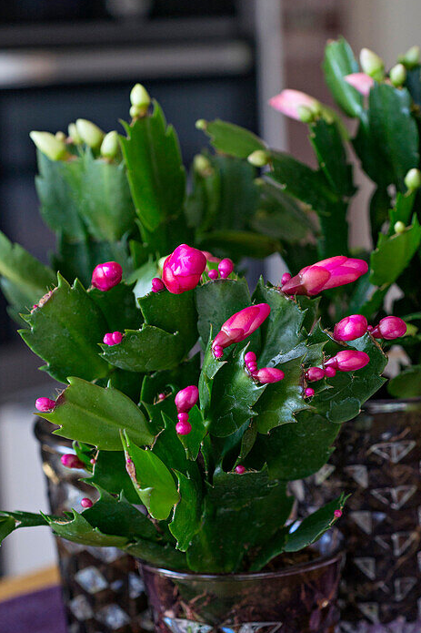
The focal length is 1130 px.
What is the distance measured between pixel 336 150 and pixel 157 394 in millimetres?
164

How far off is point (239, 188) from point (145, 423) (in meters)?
0.19

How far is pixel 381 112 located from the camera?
1.80ft

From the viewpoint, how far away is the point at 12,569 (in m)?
1.86

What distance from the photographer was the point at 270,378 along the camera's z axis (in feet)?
1.34

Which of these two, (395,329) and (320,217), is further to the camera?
(320,217)

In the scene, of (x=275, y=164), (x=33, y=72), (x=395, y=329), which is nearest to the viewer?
(x=395, y=329)

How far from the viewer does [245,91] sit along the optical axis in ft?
8.23

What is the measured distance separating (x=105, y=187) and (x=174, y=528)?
18 centimetres

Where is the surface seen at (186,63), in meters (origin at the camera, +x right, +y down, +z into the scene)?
(-0.05, -0.51, 2.32)

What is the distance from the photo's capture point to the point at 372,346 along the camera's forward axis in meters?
0.44

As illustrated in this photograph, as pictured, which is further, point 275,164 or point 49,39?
point 49,39

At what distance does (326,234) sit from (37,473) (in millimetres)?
1346

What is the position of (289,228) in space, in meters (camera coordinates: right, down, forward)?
(0.04, -0.05, 0.59)

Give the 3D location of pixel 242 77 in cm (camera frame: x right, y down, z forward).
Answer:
(7, -52, 249)

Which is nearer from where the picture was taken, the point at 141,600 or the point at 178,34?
the point at 141,600

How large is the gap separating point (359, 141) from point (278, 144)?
6.70ft

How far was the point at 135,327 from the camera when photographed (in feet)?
1.68

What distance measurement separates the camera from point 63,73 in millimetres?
2116

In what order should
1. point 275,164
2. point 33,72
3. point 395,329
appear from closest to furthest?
1. point 395,329
2. point 275,164
3. point 33,72

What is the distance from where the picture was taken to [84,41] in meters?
2.18

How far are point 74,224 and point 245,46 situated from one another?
1.94 meters

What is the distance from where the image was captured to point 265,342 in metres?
0.44
